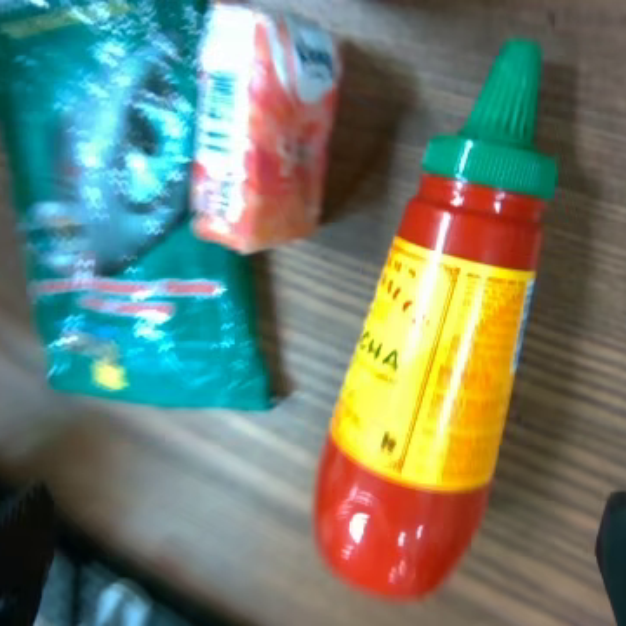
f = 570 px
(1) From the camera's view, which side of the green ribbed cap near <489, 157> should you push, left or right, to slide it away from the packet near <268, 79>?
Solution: left
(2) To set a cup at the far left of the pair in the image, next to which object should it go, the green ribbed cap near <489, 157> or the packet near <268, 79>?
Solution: the packet
